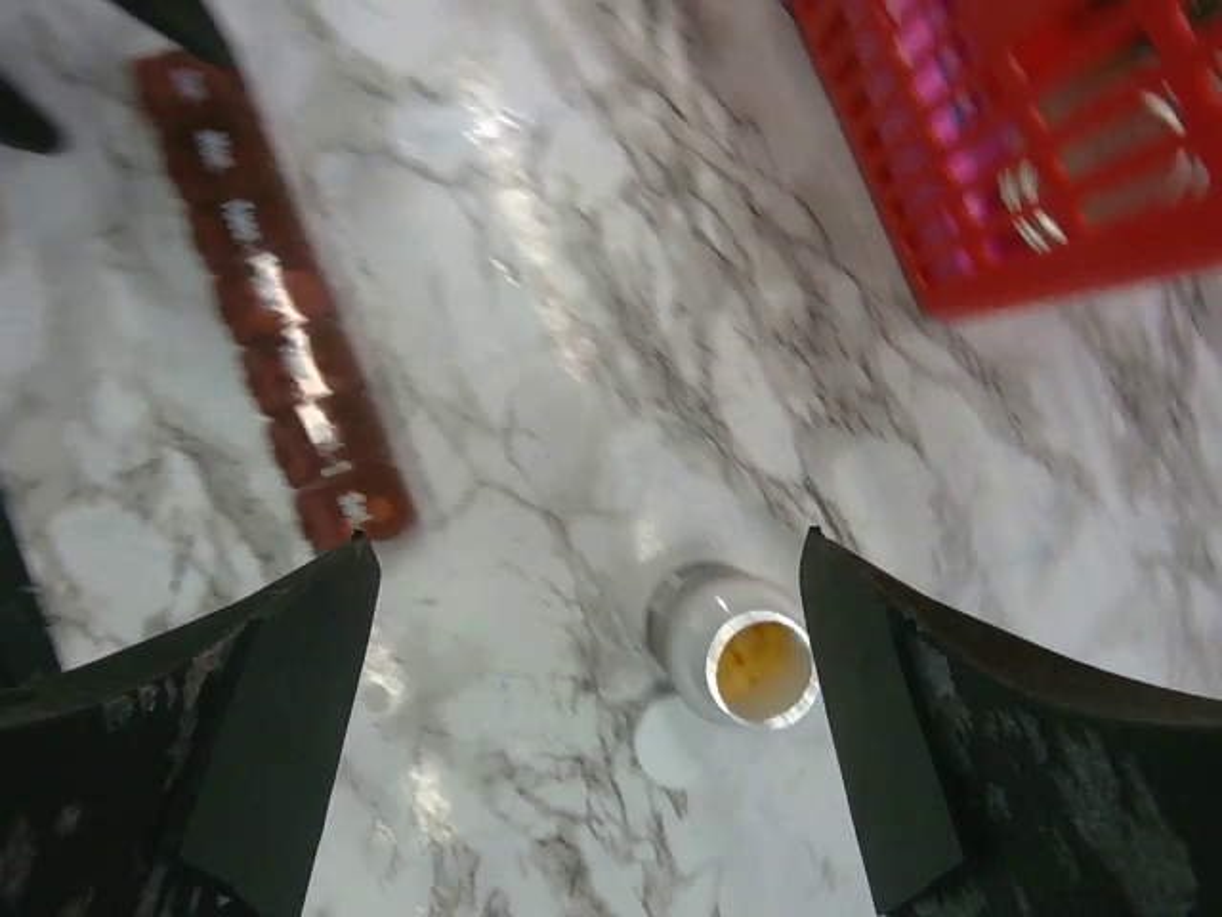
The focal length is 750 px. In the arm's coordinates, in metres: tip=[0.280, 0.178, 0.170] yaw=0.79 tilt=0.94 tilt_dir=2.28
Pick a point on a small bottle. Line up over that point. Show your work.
Small bottle: pixel (734, 658)
Where the gripper would land: (558, 536)
Gap right in the image ~ 0.056 m
Gap up in the image ~ -0.039 m
Image right, in the arm's axes = (cos(yaw), sin(yaw)) = (cos(0.79), sin(0.79)) = (0.704, 0.710)
Image up, in the arm's axes = (-sin(yaw), cos(yaw)) = (-0.710, 0.704)
Move = gap right * image right + gap up * image up = 0.056 * (0.704, 0.710) + (-0.039) * (-0.710, 0.704) = (0.067, 0.012) m
Target = tip + move = (0.280, 0.178) + (0.067, 0.012) = (0.347, 0.190) m
Distance to move = sqrt(0.067**2 + 0.012**2) = 0.068 m
Lined up before moving (within 0.02 m)? 0.068 >= 0.02, so no
